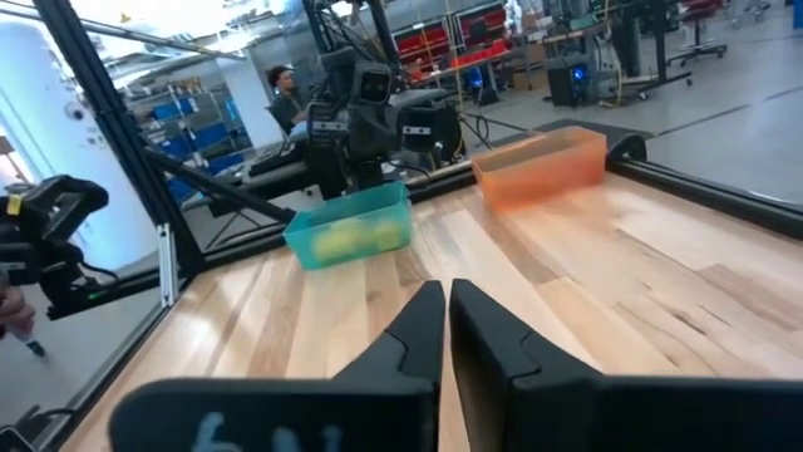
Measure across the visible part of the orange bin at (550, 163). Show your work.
True size ≈ 19.4 cm
Opposite edges: (480, 185), (606, 147)
Apparent size = √((606 − 480)² + (185 − 147)²) = 132 px
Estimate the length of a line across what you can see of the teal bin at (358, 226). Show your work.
True size ≈ 18.8 cm
Opposite edges: (287, 243), (411, 211)
Apparent size = √((411 − 287)² + (243 − 211)²) = 128 px
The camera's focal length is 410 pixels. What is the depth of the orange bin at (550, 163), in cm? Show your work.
Depth = focal length × true size ÷ apparent size = 410 × 19.4 ÷ 132 = 60.3 cm
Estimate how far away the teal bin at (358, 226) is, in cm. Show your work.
Depth = focal length × true size ÷ apparent size = 410 × 18.8 ÷ 128 = 60.2 cm
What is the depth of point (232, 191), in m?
0.719
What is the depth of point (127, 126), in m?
0.658
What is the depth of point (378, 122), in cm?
53.7
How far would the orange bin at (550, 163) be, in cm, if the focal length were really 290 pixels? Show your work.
Depth = focal length × true size ÷ apparent size = 290 × 19.4 ÷ 132 = 42.6 cm
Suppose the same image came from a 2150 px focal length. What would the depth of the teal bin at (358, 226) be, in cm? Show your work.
Depth = focal length × true size ÷ apparent size = 2150 × 18.8 ÷ 128 = 315.8 cm
